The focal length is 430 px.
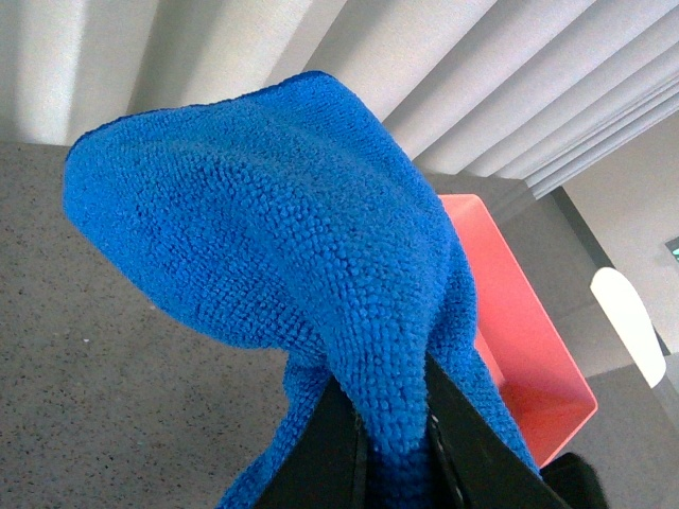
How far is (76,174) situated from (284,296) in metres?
0.069

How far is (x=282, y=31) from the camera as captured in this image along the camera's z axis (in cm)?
37.7

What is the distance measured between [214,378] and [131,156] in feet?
1.020

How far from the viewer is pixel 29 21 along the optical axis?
31.9cm

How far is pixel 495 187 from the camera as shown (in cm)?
100.2

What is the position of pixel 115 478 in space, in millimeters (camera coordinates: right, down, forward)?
(-163, 158, 304)

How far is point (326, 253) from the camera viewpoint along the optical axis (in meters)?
0.082

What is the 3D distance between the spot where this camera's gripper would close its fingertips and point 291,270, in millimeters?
30

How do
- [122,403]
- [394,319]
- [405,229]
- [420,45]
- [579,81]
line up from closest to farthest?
1. [394,319]
2. [405,229]
3. [122,403]
4. [420,45]
5. [579,81]

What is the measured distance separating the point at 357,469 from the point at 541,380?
0.601m

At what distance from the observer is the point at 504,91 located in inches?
25.94

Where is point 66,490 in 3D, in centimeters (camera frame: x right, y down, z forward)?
(-18.6, 15.6, 28.5)

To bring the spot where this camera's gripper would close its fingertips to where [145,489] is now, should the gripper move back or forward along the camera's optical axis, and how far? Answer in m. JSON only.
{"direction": "forward", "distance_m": 0.210}

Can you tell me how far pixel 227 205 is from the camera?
9.8 centimetres

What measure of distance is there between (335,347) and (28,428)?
31.9cm

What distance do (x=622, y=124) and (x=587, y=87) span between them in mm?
284

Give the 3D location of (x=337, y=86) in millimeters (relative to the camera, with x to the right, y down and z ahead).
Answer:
(0, -65, 158)

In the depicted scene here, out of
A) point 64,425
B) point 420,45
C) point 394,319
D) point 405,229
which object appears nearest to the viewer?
point 394,319

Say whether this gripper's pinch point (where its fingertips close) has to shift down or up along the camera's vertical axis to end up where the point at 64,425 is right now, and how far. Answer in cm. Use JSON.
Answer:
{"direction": "down", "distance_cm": 9.8}

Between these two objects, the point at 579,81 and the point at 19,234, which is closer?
the point at 19,234

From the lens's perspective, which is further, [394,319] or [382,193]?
[382,193]

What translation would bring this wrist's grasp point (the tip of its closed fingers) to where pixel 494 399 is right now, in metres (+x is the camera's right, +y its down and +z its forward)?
(0.030, 0.013, 0.002)

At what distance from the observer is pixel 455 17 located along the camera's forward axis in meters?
0.439

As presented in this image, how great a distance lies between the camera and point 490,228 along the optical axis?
62.1 centimetres

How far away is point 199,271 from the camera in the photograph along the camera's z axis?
4.03 inches

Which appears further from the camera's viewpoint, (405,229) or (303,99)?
(303,99)
